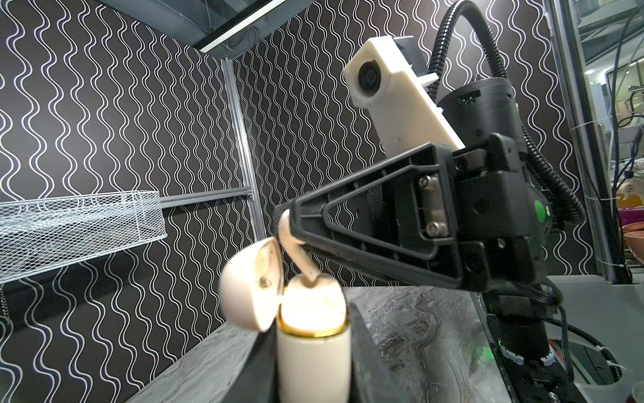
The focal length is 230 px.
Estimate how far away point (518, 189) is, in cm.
9.9
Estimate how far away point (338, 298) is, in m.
0.07
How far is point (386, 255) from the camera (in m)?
0.10
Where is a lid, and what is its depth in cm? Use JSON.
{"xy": [251, 281], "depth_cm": 6.2}
